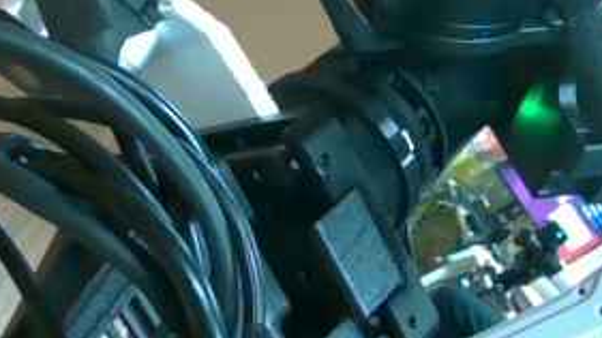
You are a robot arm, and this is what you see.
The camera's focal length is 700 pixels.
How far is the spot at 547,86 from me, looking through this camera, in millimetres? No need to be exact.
~230 mm

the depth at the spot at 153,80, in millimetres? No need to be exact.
~182 mm

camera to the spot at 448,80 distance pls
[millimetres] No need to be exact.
~223 mm

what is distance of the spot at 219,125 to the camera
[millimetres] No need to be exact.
~183 mm

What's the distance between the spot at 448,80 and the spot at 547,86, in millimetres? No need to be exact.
~33 mm

